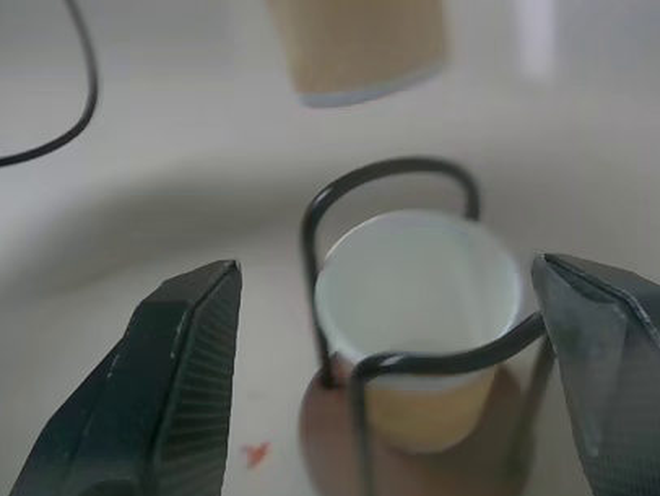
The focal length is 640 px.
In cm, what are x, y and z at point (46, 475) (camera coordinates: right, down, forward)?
(-2.7, 2.2, 6.1)

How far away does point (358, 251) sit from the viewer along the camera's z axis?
24.4 cm

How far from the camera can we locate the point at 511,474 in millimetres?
270

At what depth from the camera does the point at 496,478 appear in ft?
0.88

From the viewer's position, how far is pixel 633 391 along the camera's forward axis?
2.89 inches

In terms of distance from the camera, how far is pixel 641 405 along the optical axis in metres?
0.07

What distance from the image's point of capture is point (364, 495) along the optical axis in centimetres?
27.0

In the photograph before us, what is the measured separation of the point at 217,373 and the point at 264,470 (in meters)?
0.22

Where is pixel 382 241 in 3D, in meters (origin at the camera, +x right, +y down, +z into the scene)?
(0.020, -0.003, 0.247)

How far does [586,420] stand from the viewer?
0.09 metres

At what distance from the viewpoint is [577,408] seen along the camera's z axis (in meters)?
0.09

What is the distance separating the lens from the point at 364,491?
0.27 m

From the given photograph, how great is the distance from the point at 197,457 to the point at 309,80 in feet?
0.46

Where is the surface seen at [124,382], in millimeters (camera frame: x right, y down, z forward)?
(-22, 14, 68)

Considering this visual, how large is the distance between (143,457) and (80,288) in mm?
332

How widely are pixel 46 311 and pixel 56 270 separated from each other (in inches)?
1.13

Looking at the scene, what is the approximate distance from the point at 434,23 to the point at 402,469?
0.597 feet

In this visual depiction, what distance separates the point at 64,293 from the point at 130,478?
33.5 centimetres
